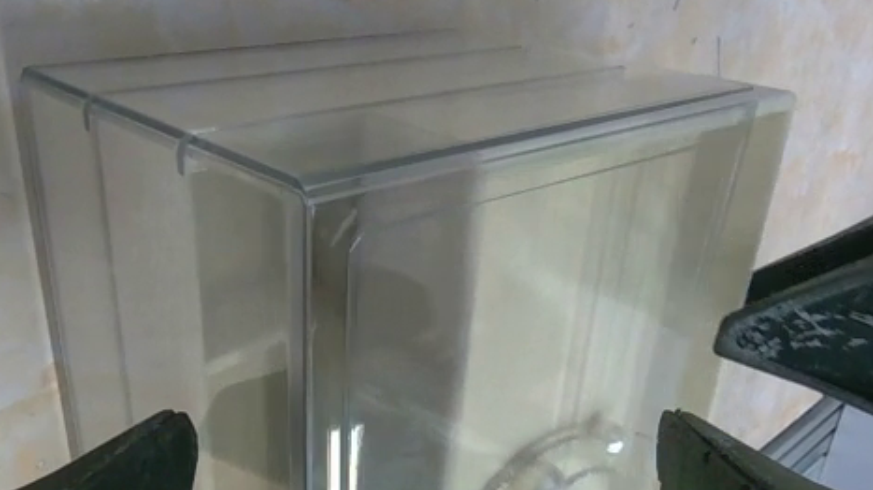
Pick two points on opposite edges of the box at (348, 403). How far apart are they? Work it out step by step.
Real span ≈ 18.7 cm
Opposite edges: (64, 405), (709, 401)
Span in pixels = √((709 - 64)² + (405 - 401)²) = 645 px
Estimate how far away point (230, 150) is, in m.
0.122
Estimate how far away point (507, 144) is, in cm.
14.2
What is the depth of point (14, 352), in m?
0.196
